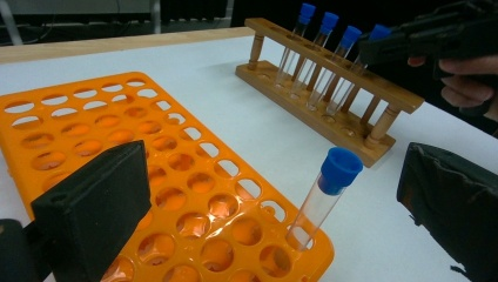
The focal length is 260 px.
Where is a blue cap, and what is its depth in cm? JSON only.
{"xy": [343, 165], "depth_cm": 11.5}
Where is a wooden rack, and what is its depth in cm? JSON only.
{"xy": [347, 128], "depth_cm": 32.5}
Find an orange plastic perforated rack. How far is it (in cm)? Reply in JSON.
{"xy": [208, 237], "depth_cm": 14.1}
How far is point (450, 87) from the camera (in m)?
0.260
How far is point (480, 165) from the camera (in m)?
0.348
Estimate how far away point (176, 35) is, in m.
0.528
